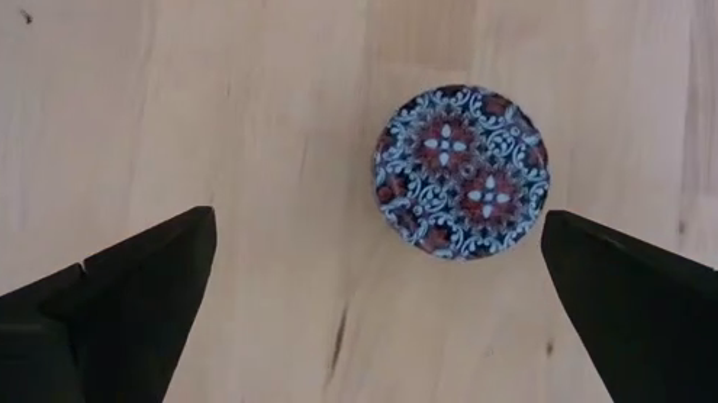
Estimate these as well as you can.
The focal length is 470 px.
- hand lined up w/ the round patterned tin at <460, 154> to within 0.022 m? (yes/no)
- No
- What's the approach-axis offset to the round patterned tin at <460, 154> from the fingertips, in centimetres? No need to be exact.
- 6 cm
